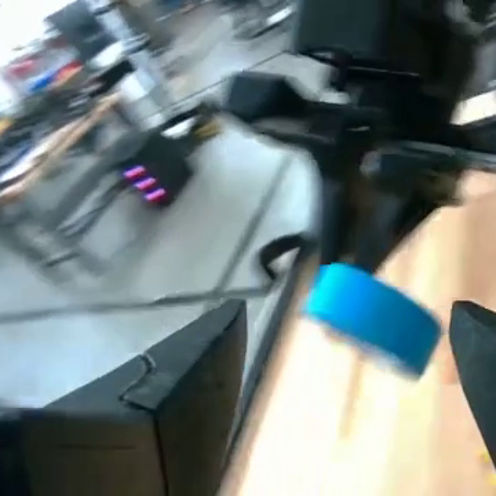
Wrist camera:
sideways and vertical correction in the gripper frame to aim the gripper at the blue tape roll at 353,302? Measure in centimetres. right: 0.7 and down: 3.0
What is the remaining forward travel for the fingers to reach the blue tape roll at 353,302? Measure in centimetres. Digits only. 7.6
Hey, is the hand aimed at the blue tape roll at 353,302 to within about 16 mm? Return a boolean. False
